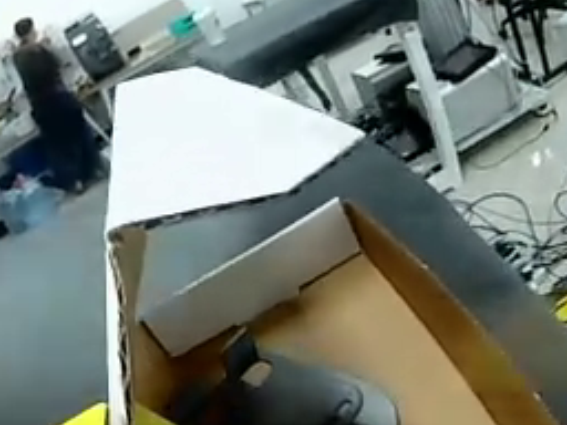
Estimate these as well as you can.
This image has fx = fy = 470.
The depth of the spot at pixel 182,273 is 0.36 m.
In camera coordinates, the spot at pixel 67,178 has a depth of 4.20 m.
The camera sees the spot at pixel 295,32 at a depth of 1.27 m.
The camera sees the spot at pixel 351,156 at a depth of 0.41 m.
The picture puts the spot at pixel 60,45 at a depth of 4.22 m.
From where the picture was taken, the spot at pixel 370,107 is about 2.20 m away.
